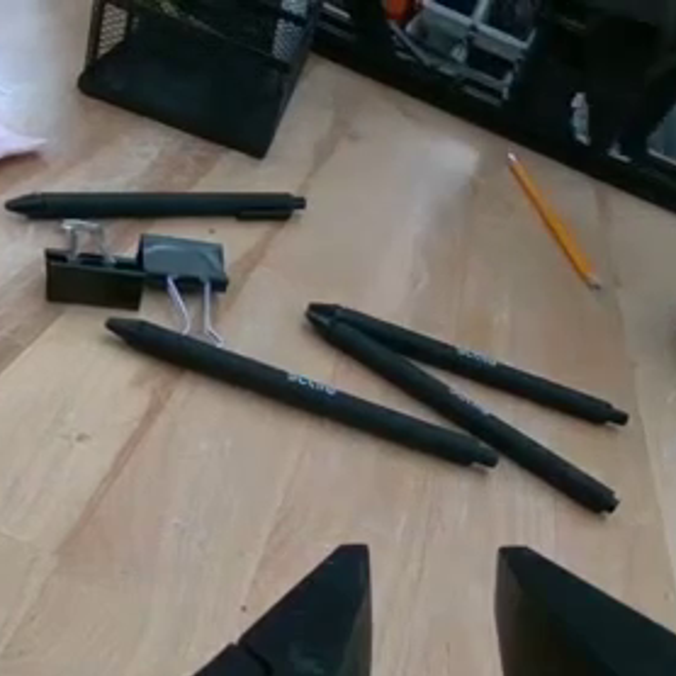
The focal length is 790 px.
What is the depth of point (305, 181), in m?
0.43
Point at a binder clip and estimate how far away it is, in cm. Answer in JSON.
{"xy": [96, 278], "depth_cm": 27.6}
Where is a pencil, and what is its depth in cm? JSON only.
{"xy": [516, 169], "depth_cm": 57.0}
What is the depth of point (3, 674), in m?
0.17
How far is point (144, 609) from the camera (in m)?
0.20
